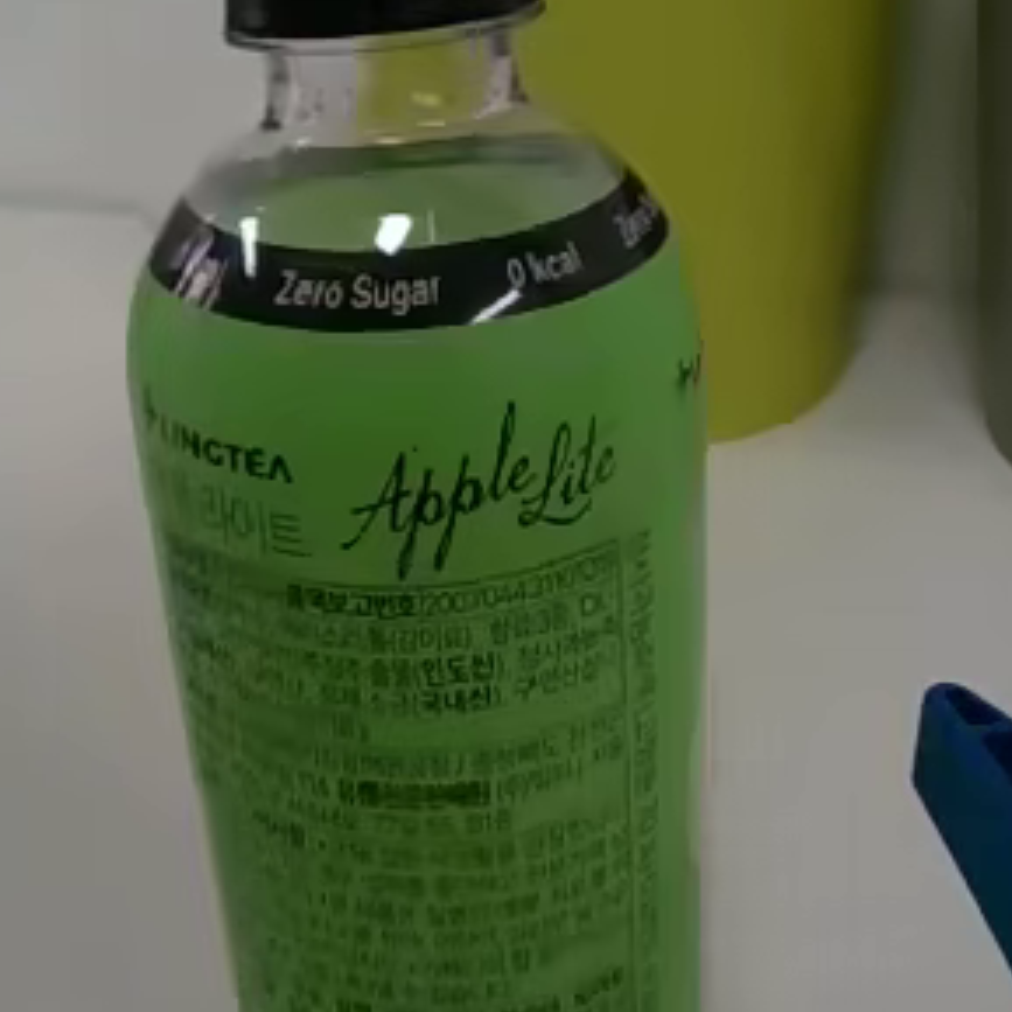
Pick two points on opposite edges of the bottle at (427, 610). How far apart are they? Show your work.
Real span ≈ 5.6 cm
Opposite edges: (173, 627), (698, 594)
Apparent span = √((698 − 173)² + (627 − 594)²) = 526 px
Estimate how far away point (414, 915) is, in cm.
14.4
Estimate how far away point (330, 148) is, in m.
0.132
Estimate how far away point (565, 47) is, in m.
0.389
